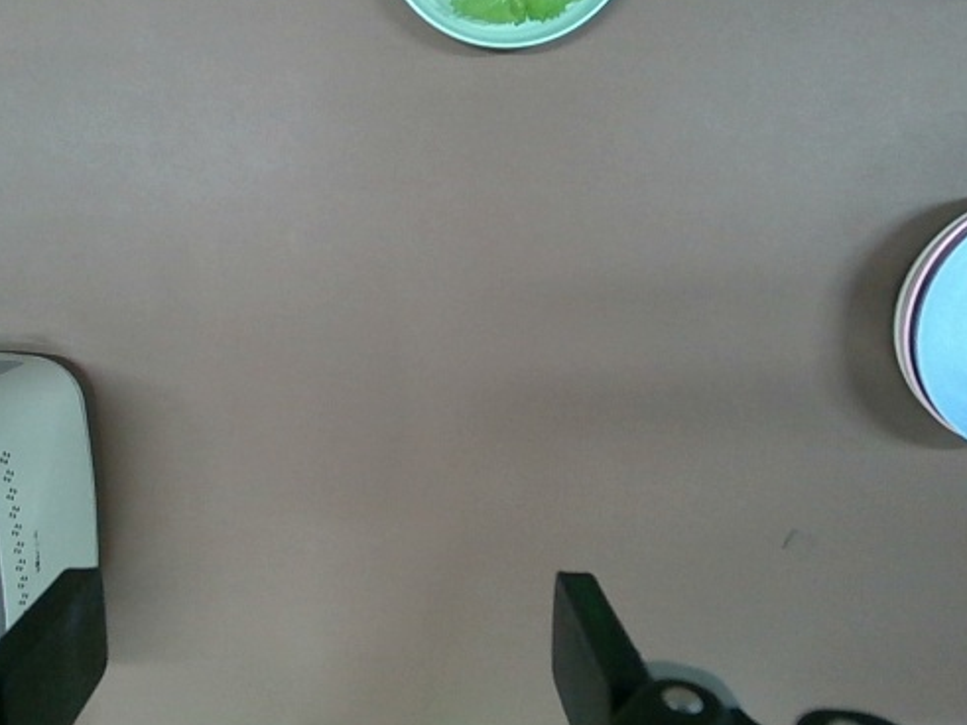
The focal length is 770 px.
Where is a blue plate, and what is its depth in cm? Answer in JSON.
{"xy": [958, 316], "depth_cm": 58.8}
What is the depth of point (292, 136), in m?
0.615
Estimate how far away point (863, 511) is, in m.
0.647
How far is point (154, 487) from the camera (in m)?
0.674
